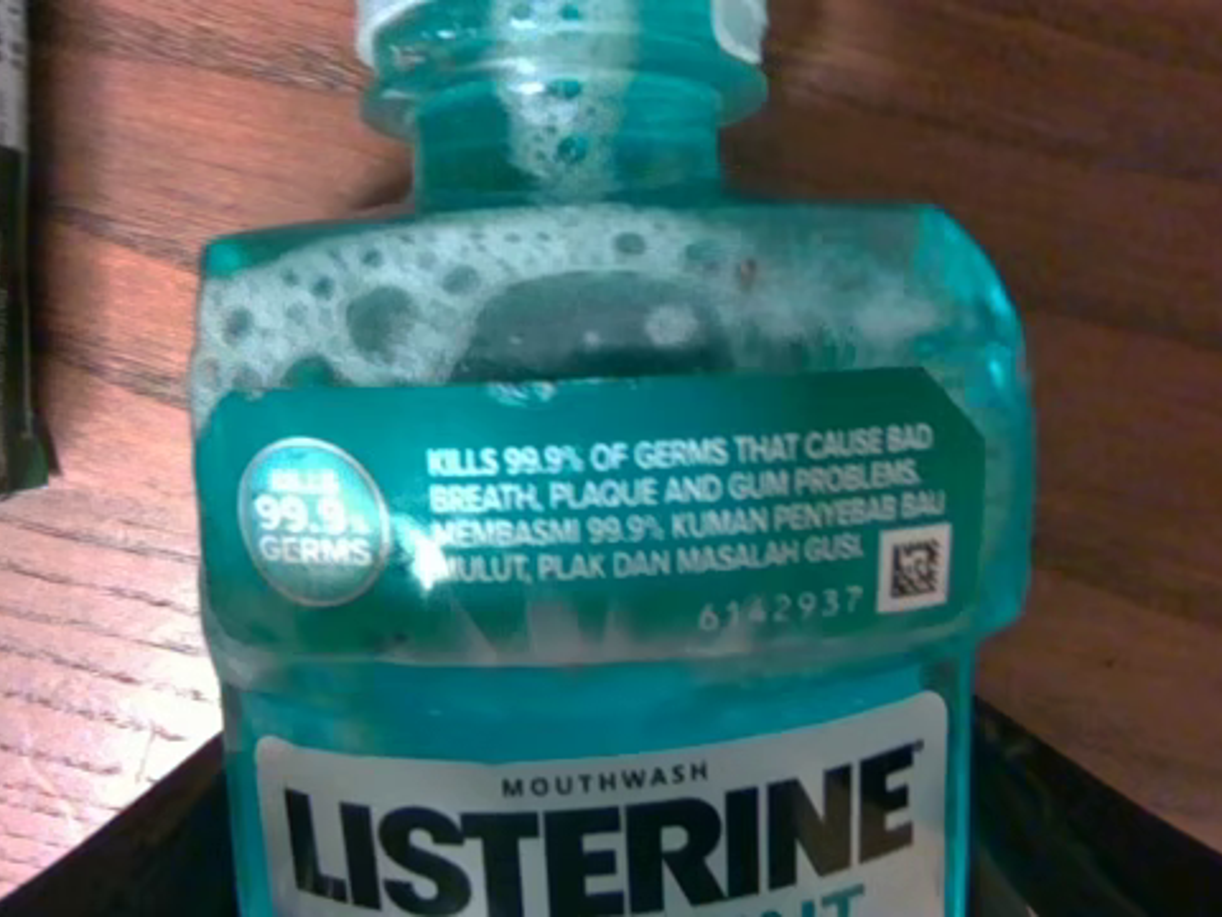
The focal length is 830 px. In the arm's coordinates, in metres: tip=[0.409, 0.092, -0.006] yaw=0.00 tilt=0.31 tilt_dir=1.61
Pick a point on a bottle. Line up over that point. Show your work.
Bottle: pixel (614, 403)
Spot straight below the gripper: (569, 742)
Error right in the image ≈ 0.004 m
Error up in the image ≈ 0.043 m
Image right, in the arm's axes = (cos(yaw), sin(yaw)) = (cos(0.00), sin(0.00)) = (1.000, 0.000)
Image up, in the arm's axes = (-sin(yaw), cos(yaw)) = (0.000, 1.000)
Move = error right × image right + error up × image up = 0.004 × (1.000, 0.000) + 0.043 × (0.000, 1.000) = (0.004, 0.043) m
Target = tip + move = (0.409, 0.092) + (0.004, 0.043) = (0.413, 0.135) m
Distance to move = √(0.004² + 0.043²) = 0.043 m
Lined up before moving (within 0.02 m)? 0.043 ≥ 0.02, so no
